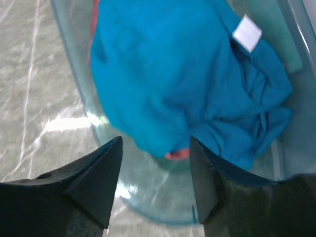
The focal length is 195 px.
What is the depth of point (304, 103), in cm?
21.6
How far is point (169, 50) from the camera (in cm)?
18.0
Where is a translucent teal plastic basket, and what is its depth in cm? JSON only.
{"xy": [148, 204], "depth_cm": 30.1}
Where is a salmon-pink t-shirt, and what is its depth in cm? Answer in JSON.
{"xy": [173, 154], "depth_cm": 26.7}
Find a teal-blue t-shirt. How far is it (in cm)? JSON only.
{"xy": [173, 84], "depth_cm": 18.0}
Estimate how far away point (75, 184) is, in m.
0.07
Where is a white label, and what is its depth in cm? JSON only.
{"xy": [246, 33], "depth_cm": 18.9}
